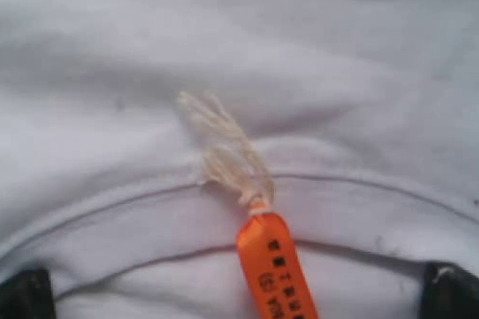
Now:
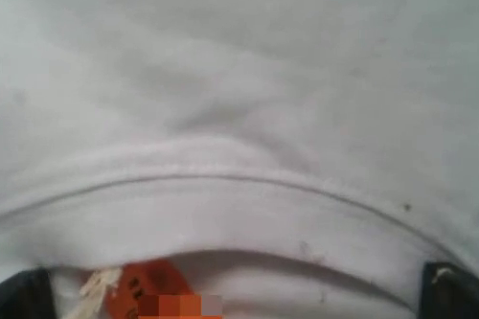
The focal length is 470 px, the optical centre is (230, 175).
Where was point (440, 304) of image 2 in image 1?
on the gripper
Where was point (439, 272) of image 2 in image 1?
on the gripper
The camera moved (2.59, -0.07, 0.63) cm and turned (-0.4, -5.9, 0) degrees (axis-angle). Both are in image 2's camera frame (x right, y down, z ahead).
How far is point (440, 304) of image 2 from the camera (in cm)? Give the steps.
Match in image 1: it moves with the camera, so can't triangulate
Estimated depth ≈ 10.9 cm
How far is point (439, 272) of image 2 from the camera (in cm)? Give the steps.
Match in image 1: it moves with the camera, so can't triangulate
Estimated depth ≈ 10.9 cm
